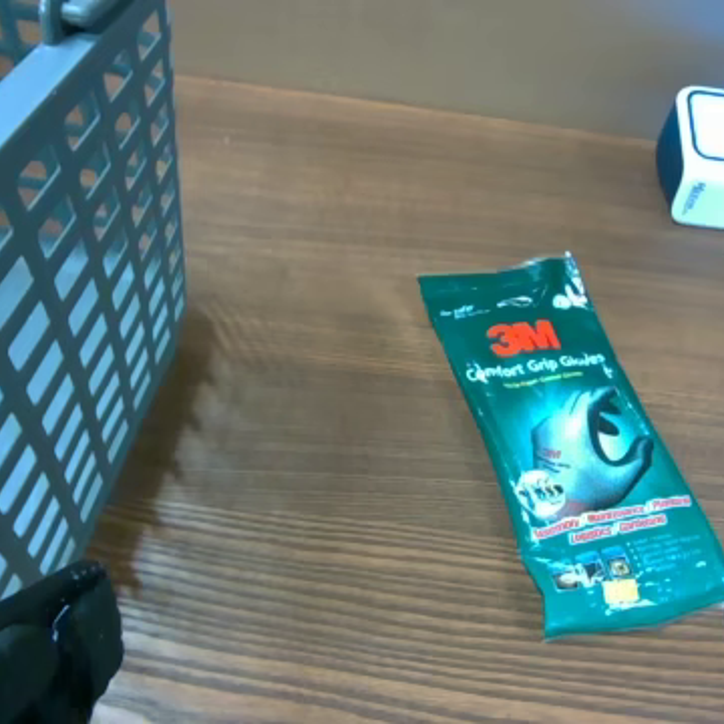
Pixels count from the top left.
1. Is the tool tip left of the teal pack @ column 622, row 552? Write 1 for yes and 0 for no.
1
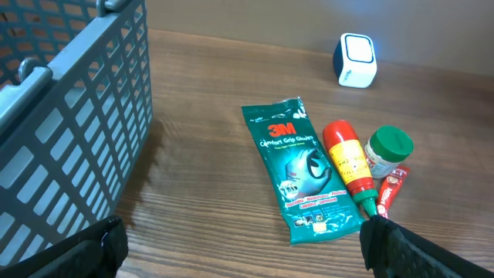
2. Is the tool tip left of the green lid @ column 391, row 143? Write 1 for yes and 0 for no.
1
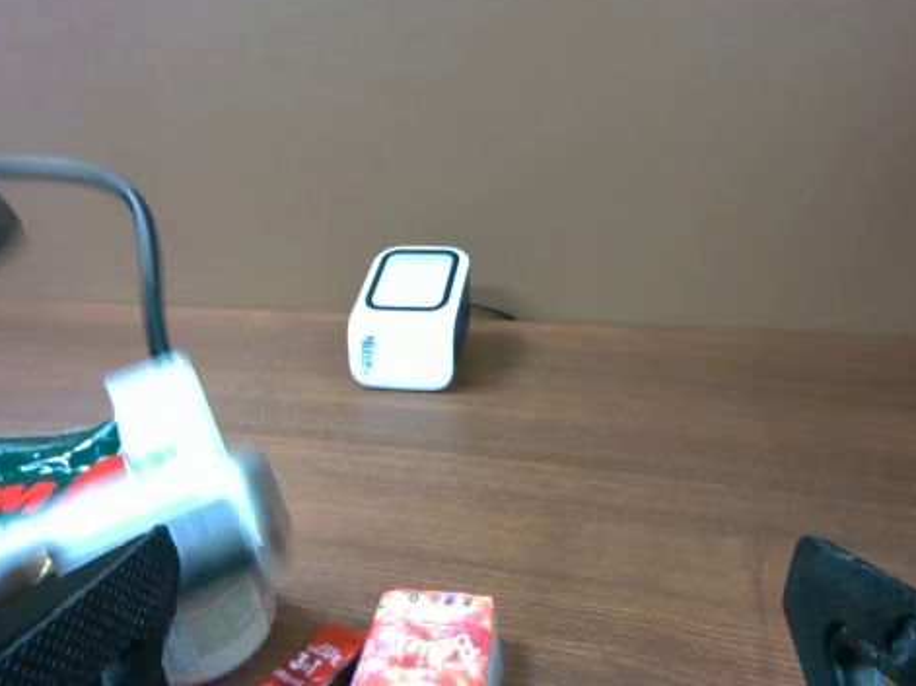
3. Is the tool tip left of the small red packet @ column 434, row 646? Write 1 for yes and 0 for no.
0
